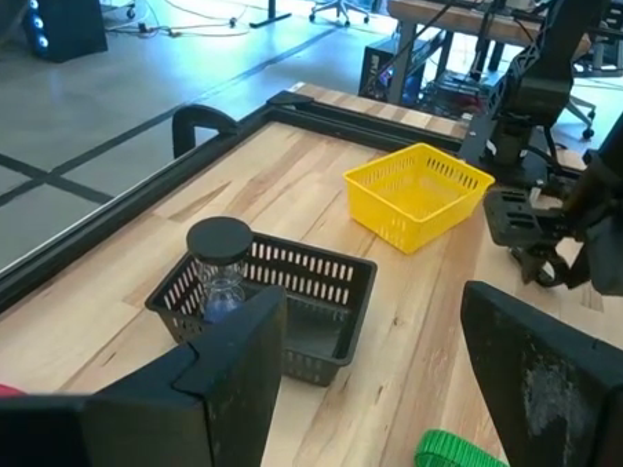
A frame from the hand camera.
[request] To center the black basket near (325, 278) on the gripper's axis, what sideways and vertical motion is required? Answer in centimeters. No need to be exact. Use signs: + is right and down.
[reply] (-2, 13)
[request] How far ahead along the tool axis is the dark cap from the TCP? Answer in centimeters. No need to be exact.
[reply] 20
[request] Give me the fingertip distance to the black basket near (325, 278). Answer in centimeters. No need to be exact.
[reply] 29
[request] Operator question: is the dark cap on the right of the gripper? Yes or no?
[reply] No.
